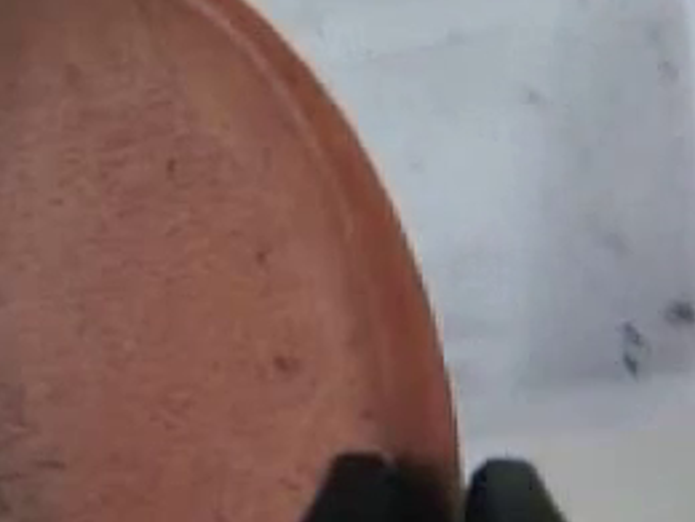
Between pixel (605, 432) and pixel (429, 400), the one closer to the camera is pixel (429, 400).
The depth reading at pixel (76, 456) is 167 mm.
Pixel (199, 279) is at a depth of 151 mm.
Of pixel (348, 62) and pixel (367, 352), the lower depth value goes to pixel (367, 352).
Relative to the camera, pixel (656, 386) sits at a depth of 356 mm.
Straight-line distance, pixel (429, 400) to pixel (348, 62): 295 mm.
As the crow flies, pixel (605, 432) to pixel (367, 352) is 244 mm.
